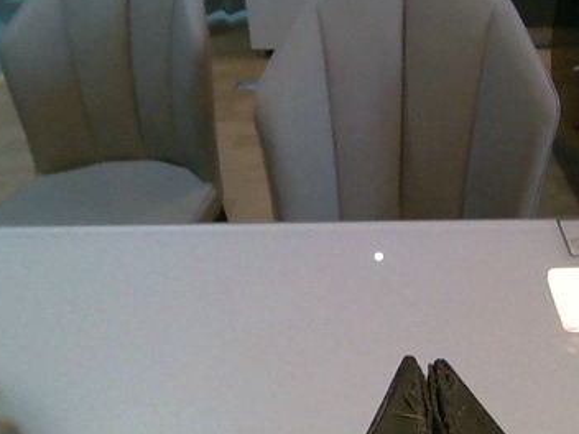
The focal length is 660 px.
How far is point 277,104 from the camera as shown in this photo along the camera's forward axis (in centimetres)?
103.1

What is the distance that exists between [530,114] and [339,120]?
31.1 cm

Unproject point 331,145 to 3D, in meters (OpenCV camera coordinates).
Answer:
(0.073, -0.121, 1.117)

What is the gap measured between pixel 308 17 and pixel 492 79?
1.020 feet

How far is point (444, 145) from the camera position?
3.615ft

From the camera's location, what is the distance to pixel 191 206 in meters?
1.43

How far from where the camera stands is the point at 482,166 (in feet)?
3.57

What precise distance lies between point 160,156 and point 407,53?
70.0 cm

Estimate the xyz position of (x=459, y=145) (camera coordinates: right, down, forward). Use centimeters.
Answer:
(29.0, -12.2, 109.4)

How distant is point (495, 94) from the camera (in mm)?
1025

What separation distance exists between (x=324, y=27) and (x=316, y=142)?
0.604 feet

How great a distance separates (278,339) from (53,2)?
42.09 inches

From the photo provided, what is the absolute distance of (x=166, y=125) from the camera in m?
1.49

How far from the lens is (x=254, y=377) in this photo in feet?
1.94

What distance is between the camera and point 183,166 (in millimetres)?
1550

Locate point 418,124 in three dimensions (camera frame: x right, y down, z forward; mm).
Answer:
(221, -158, 1104)

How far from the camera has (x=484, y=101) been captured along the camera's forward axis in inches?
41.06

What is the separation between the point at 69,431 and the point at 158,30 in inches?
39.36
